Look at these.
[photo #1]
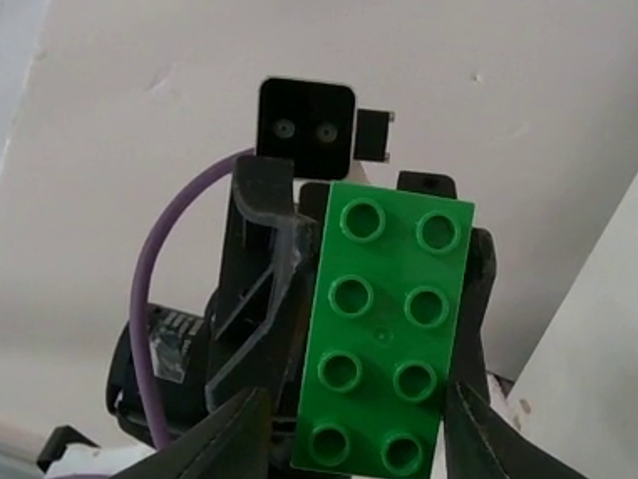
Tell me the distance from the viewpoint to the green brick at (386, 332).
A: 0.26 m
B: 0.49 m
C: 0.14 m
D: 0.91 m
C
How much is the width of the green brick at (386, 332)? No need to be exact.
0.03 m
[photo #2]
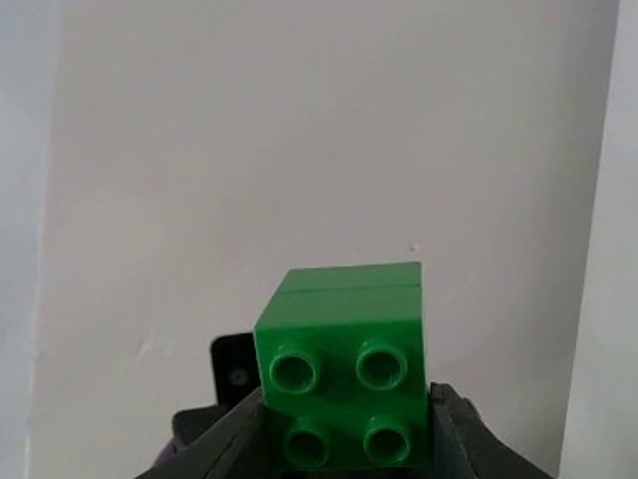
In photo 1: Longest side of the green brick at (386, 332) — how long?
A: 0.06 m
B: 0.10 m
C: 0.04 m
A
